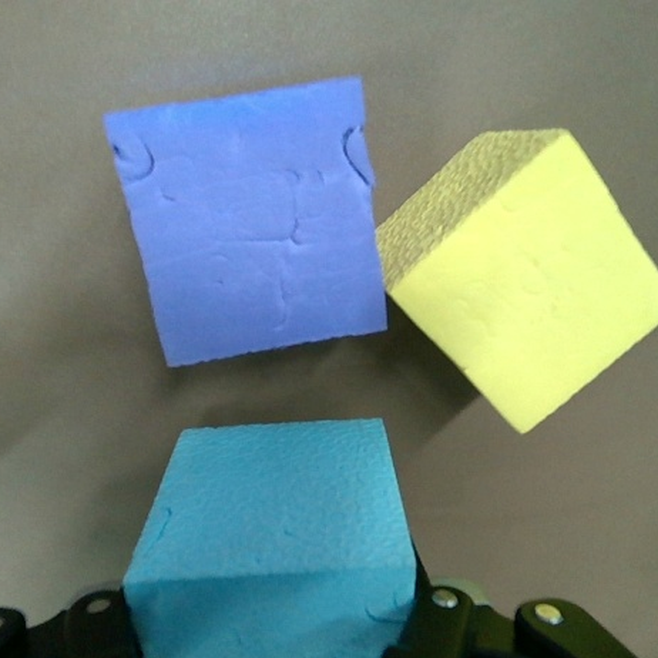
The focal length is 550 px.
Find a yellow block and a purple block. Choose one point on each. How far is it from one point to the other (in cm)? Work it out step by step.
Yellow block: pixel (533, 277), depth ≈ 14.5 cm
Purple block: pixel (247, 214), depth ≈ 13.0 cm
Gap across the image ≈ 7.4 cm
Depth gap = 14.5 − 13.0 = 1.5 cm
Total distance = √(gap across the image² + depth gap²) = √(7.4² + 1.5²) = 7.6 cm
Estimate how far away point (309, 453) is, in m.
0.144
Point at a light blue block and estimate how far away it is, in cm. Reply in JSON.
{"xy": [275, 550], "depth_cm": 11.2}
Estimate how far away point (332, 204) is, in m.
0.131
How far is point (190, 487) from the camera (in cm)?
13.3
